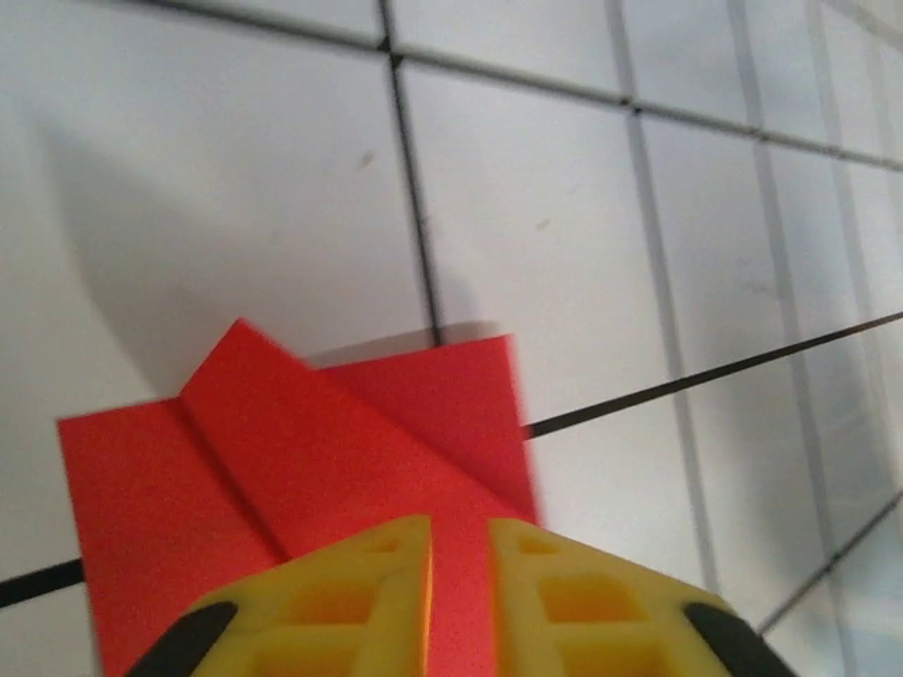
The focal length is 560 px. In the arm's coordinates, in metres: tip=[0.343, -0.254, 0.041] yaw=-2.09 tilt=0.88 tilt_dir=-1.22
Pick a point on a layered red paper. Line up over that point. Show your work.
Layered red paper: pixel (277, 457)
Where the gripper would land: (366, 522)
Gap right in the image ≈ -0.020 m
Gap up in the image ≈ 0.014 m
Image right, in the arm's axes = (cos(yaw), sin(yaw)) = (cos(-2.09), sin(-2.09)) = (-0.496, -0.868)
Image up, in the arm's axes = (-sin(yaw), cos(yaw)) = (0.868, -0.496)
Move = gap right × image right + gap up × image up = -0.020 × (-0.496, -0.868) + 0.014 × (0.868, -0.496) = (0.022, 0.010) m
Target = tip + move = (0.343, -0.254) + (0.022, 0.010) = (0.365, -0.244) m
Length of the move = √(0.022² + 0.010²) = 0.024 m
Lined up already (within 0.02 m)? 0.024 ≥ 0.02, so no
